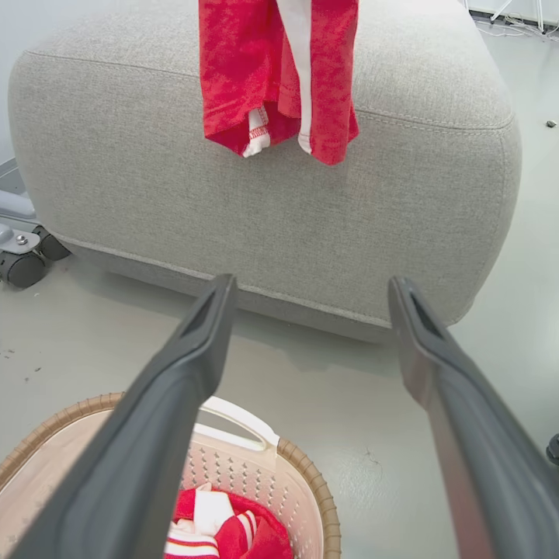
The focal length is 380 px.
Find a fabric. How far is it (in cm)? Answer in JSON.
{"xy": [316, 227], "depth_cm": 35.8}
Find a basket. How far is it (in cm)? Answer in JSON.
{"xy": [260, 468], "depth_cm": 29.9}
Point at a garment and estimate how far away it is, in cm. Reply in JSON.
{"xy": [254, 43], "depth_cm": 26.0}
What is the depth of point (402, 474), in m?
0.417
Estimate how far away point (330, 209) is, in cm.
34.5
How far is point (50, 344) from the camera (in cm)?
48.7
